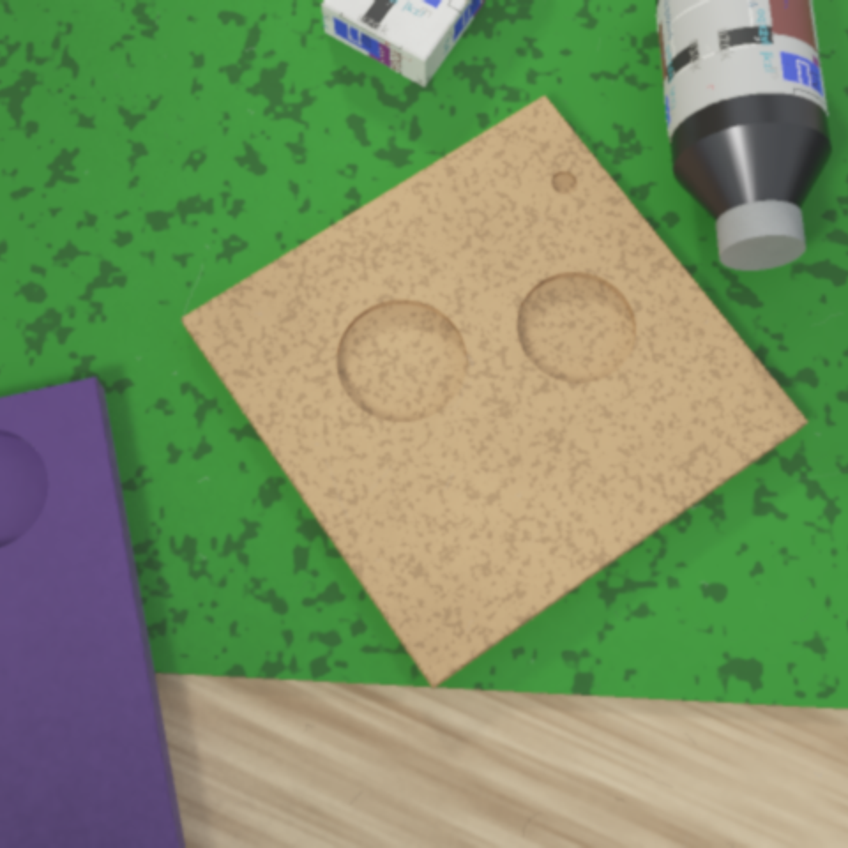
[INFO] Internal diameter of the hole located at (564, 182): 1.0 cm
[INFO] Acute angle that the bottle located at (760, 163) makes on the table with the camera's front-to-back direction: 3°
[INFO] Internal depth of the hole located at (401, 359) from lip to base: 0.5 cm
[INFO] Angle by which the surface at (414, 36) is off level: 0°
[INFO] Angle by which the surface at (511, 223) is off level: 0°
